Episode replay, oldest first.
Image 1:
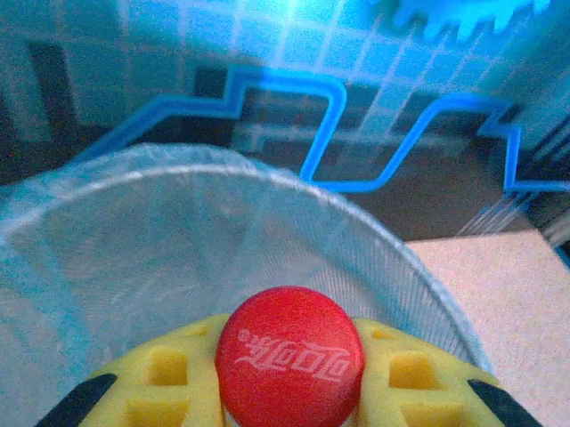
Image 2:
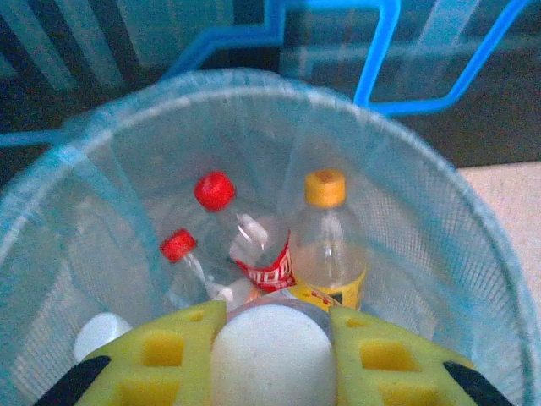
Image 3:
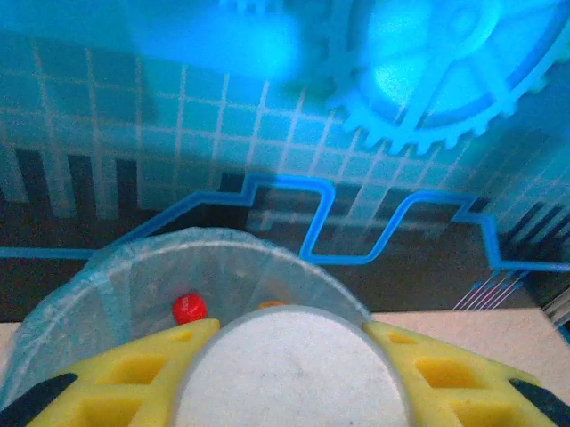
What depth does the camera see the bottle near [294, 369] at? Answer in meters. 0.054 m.
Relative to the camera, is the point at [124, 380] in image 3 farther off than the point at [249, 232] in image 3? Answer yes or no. No.
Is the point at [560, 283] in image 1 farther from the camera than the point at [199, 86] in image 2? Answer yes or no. Yes.
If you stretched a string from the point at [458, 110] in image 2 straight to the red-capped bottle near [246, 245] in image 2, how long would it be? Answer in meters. 0.319 m.
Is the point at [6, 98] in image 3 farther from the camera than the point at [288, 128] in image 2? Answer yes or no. Yes.
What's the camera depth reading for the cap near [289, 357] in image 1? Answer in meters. 0.066 m.
